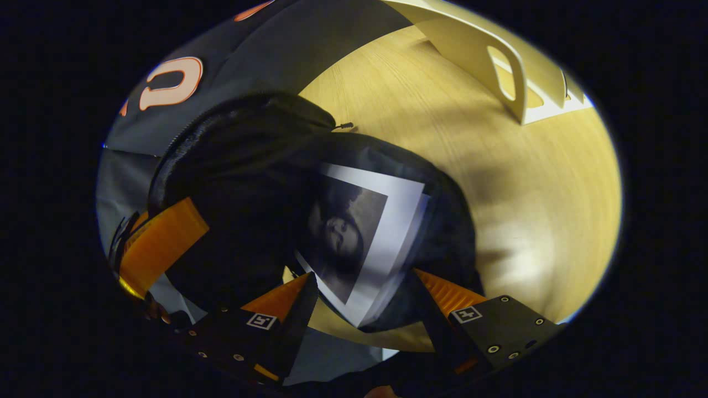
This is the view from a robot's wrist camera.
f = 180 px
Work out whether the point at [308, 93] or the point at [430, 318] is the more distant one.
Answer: The point at [308, 93].
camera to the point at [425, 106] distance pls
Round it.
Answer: 20 cm.
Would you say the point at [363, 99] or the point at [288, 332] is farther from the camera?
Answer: The point at [363, 99].
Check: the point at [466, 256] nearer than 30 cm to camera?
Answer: Yep.
